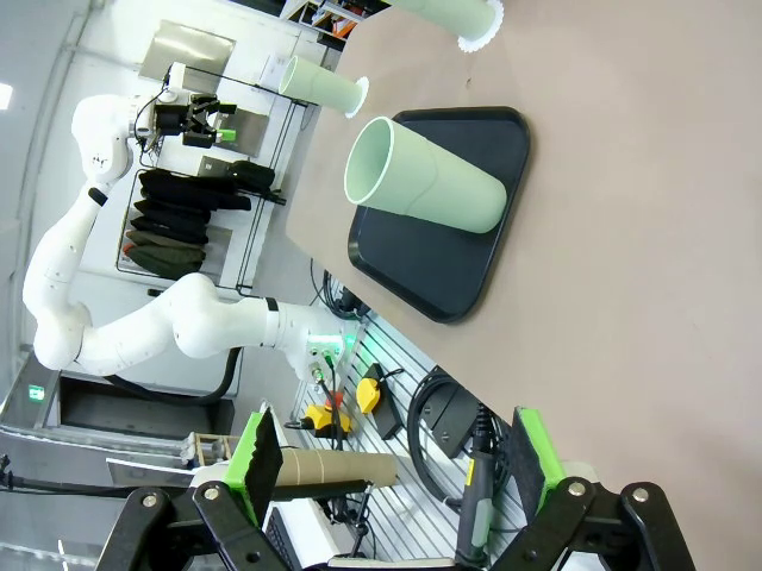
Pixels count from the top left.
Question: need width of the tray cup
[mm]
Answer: Roughly 70 mm

